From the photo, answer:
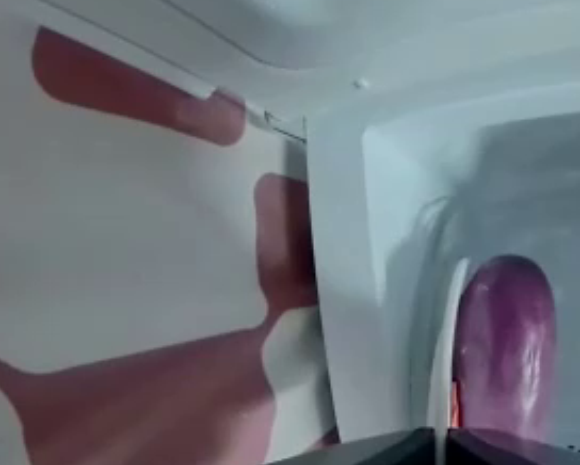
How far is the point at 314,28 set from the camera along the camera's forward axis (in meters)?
0.082

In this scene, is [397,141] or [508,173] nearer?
[397,141]

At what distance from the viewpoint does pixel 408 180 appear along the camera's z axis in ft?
0.467

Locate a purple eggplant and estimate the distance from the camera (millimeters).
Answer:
(504, 348), 105 millimeters

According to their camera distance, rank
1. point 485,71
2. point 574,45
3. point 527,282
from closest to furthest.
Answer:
point 574,45 < point 485,71 < point 527,282

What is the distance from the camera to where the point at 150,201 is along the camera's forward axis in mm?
101

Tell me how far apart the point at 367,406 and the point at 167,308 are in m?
0.079

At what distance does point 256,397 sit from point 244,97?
105 millimetres

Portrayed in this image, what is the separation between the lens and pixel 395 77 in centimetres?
9.7

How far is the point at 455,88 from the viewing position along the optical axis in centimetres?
9.3

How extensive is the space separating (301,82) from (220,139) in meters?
0.036

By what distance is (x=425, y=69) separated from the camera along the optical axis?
0.090 metres

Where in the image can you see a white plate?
[446, 370]

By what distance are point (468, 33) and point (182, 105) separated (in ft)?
0.296

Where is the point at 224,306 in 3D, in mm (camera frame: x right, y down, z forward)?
(-23, 24, 114)

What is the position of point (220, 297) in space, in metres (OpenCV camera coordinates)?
(-0.024, 0.021, 0.114)

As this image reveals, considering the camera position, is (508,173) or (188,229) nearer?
(188,229)

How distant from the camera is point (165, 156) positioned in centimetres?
10.6

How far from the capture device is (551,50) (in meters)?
0.067
